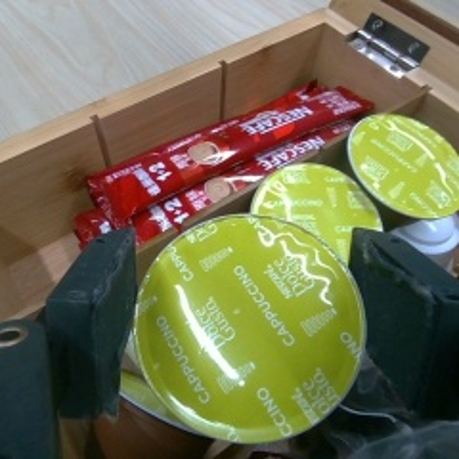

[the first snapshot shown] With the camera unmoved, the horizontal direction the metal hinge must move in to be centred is left.
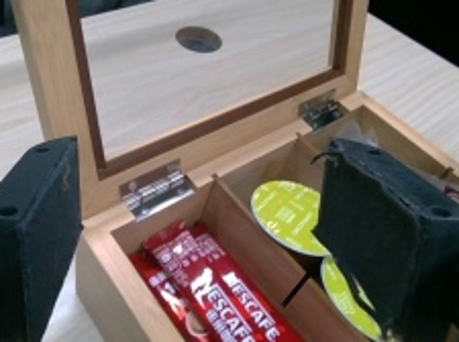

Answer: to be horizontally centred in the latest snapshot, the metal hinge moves right.
